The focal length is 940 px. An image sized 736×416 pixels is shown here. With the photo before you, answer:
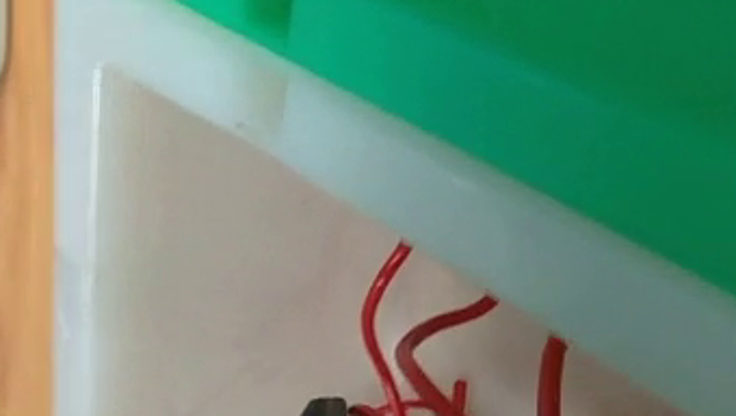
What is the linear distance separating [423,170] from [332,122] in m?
0.010

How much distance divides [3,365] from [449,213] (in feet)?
0.947

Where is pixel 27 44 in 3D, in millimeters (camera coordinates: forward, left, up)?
(259, 93, 44)

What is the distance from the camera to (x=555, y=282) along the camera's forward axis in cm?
7.5

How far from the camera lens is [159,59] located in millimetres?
99

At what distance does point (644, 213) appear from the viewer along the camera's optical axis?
0.068 m

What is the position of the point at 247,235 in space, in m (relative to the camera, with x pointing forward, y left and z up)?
(0.140, 0.018, -0.004)

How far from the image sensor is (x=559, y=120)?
7.0 cm

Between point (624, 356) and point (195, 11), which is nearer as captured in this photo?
point (624, 356)

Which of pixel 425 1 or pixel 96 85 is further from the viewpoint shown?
pixel 96 85

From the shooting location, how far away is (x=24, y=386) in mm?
322

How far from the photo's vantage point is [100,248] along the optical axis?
122 mm

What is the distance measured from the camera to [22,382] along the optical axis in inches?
12.65

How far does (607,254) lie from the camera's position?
7.1cm

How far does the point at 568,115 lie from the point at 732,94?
0.015 m

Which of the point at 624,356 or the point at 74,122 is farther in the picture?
the point at 74,122

